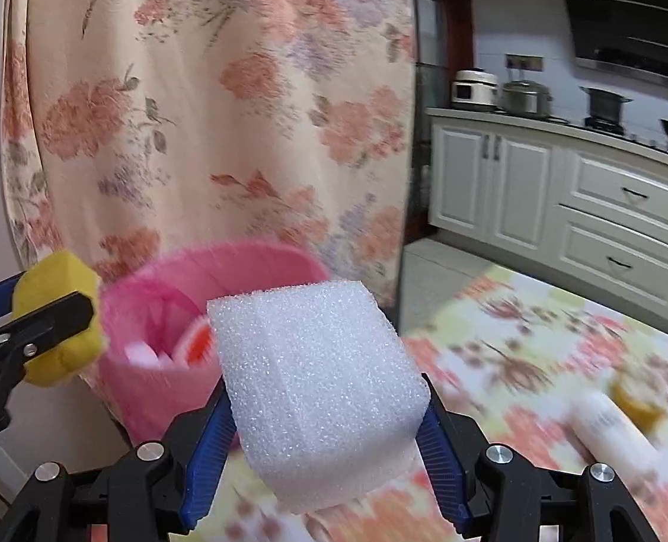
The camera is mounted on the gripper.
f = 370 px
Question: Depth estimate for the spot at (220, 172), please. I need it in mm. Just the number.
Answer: 478

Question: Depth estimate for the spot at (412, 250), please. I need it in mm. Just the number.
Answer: 2068

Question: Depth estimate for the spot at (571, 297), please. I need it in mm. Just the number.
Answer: 421

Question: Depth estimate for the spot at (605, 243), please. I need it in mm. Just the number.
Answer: 1307

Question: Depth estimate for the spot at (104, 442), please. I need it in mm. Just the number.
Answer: 438

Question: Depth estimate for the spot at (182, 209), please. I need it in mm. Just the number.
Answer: 456

